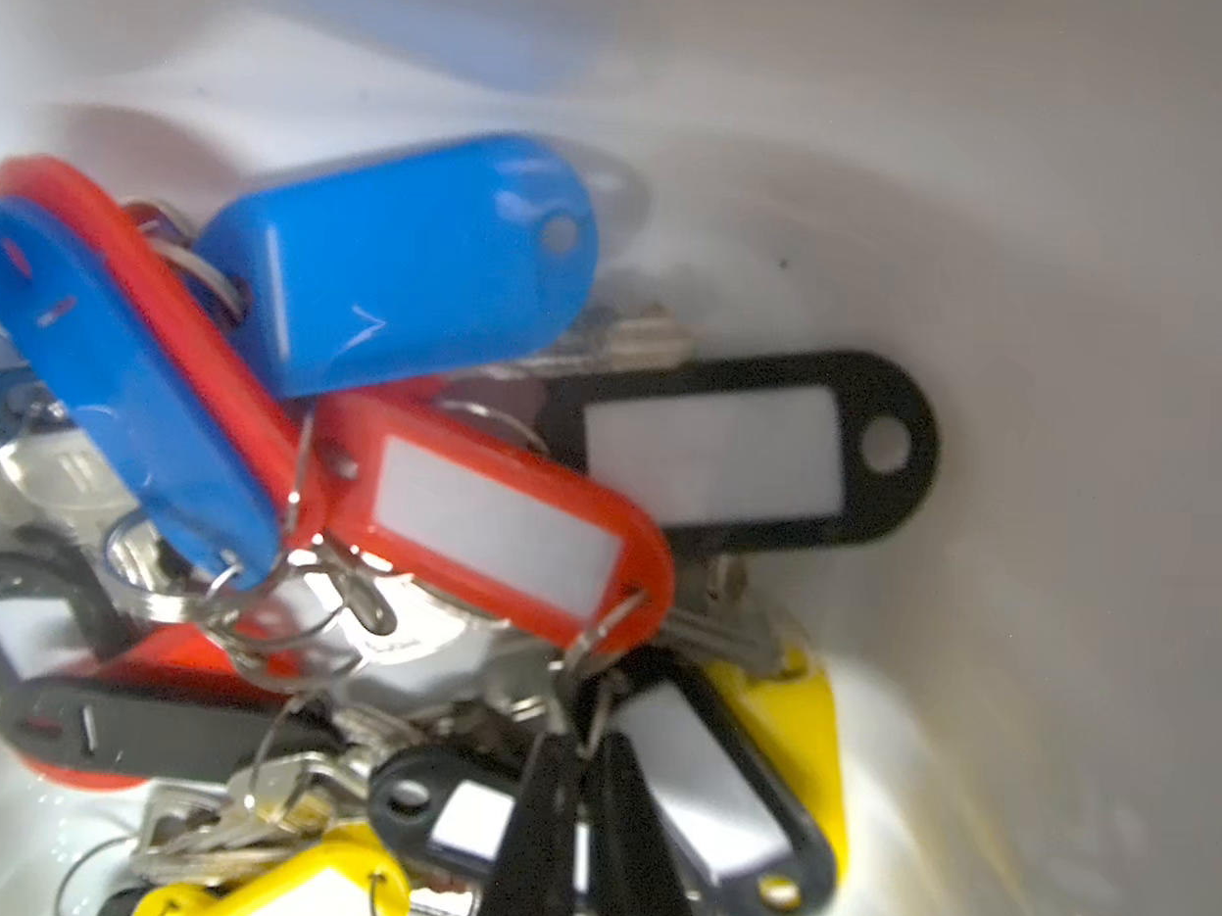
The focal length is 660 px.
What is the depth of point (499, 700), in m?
0.100
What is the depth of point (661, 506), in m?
0.086
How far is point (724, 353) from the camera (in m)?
0.082
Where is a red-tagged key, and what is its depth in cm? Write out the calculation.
Location: (459, 506)
Endpoints: (314, 443), (668, 606)
Size in pixels = sqrt((668 - 314)**2 + (606 - 443)**2) = 390 px
Real size ~ 4.7 cm
Distance from the camera = focal length * real size / size in pixels = 660 * 4.7 / 390 = 8.0 cm
